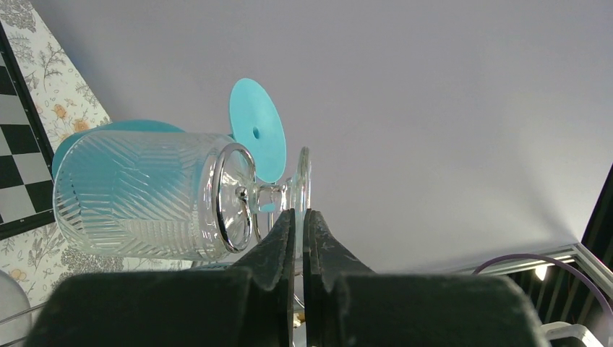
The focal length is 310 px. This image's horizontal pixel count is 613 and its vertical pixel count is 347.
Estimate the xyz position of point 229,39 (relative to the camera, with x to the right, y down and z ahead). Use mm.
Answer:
(-131, -230, 517)

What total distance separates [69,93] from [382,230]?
67.6cm

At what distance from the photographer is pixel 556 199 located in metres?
0.718

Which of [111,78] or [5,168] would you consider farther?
[111,78]

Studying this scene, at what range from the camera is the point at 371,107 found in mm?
587

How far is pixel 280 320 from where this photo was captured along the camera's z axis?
5.4 centimetres

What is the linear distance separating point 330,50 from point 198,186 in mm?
459

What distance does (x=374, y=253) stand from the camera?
81.0 centimetres

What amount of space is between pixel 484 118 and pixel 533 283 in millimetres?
3492

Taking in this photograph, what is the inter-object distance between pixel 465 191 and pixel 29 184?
30.00 inches

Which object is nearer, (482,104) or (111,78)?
(111,78)

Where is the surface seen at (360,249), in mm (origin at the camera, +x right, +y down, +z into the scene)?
(135, 188, 802)

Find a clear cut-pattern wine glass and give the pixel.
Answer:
(137, 195)

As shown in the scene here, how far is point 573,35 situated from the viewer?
0.517 metres

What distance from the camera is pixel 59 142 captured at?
1.435 ft

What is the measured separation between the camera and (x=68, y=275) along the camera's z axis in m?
0.403

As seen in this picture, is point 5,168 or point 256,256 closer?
point 256,256

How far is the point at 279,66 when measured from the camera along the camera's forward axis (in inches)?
21.39
